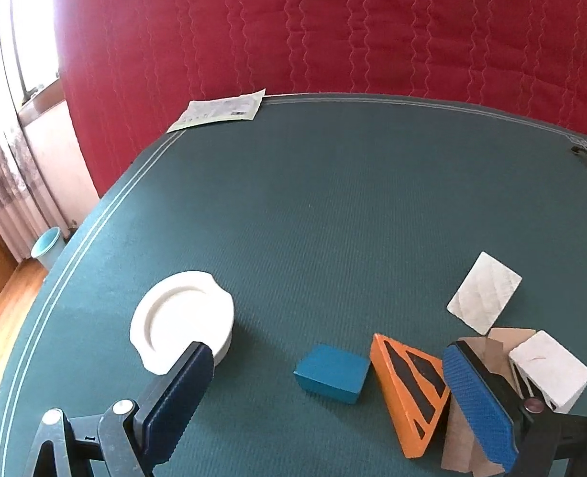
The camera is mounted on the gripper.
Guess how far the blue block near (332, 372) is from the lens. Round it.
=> ~12cm
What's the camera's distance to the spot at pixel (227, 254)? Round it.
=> ~21cm
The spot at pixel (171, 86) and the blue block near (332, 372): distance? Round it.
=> ~57cm
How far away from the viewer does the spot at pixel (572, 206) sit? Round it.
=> ~20cm
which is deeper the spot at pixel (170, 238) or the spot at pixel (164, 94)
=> The spot at pixel (164, 94)
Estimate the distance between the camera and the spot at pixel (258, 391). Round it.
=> ~14cm
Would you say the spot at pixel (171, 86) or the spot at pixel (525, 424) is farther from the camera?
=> The spot at pixel (171, 86)
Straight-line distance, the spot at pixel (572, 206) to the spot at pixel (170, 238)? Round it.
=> ~38cm
